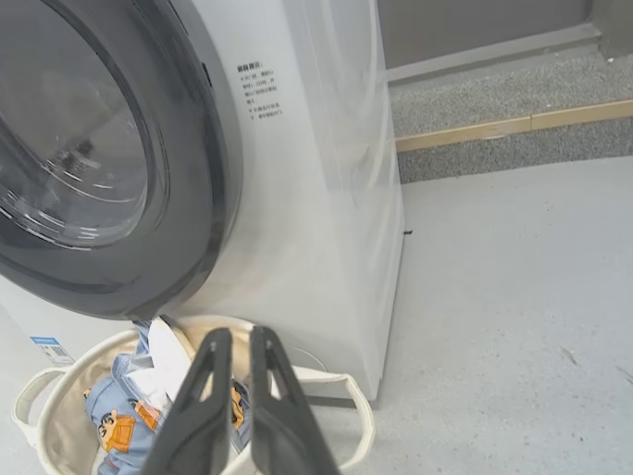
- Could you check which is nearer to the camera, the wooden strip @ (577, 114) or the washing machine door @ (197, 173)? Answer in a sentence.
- That would be the washing machine door.
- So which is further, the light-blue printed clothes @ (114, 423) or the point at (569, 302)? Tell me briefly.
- Probably the point at (569, 302).
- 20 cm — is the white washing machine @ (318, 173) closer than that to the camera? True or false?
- false
